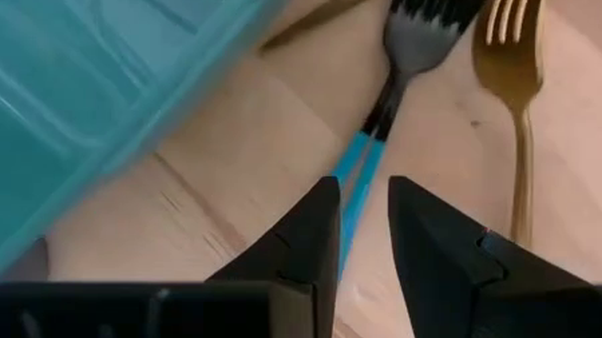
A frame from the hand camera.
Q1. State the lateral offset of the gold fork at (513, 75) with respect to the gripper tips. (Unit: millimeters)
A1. right: 48

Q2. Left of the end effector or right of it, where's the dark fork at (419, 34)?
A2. right

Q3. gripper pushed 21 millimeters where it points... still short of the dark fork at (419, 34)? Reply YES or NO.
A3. YES.

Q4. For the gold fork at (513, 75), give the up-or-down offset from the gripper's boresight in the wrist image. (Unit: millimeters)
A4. up: 20

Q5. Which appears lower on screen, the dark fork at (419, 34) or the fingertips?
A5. The fingertips.

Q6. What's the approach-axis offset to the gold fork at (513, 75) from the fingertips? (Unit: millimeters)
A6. 39

